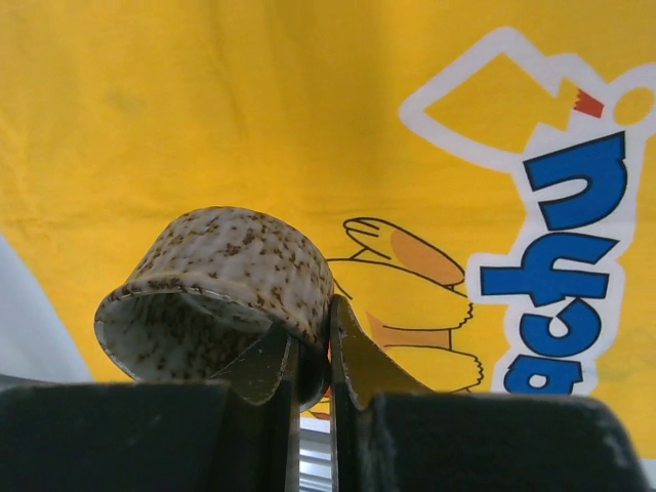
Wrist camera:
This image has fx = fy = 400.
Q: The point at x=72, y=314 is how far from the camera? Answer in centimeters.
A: 38.7 cm
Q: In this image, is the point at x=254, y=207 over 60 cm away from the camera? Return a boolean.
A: False
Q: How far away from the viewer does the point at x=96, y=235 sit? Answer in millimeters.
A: 322 mm
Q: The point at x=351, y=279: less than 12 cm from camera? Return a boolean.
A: False
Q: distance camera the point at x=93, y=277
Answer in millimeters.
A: 350 mm
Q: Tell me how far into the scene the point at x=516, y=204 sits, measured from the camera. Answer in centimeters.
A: 21.4 cm
